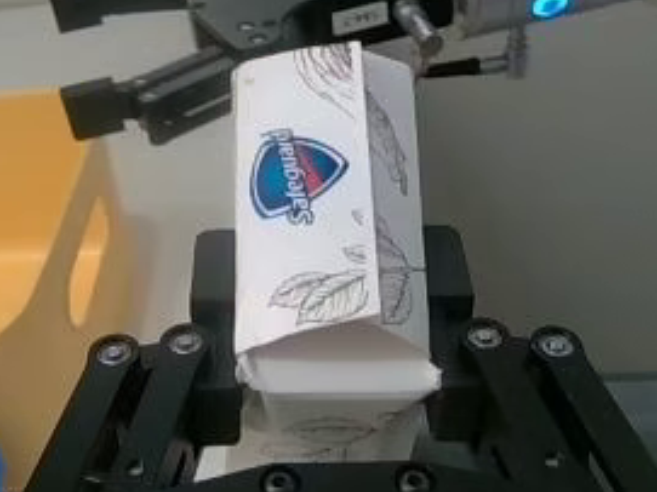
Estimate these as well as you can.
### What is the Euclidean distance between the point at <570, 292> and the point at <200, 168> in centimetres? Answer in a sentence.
The distance from the point at <570, 292> to the point at <200, 168> is 60.0 cm.

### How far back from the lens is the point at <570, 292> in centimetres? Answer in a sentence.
The distance between the camera and the point at <570, 292> comes out to 112.3 cm.

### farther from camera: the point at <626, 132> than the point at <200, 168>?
Yes.

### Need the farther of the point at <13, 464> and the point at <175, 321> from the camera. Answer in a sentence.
Comparing the point at <13, 464> with the point at <175, 321>, the object at greater depth is the point at <175, 321>.

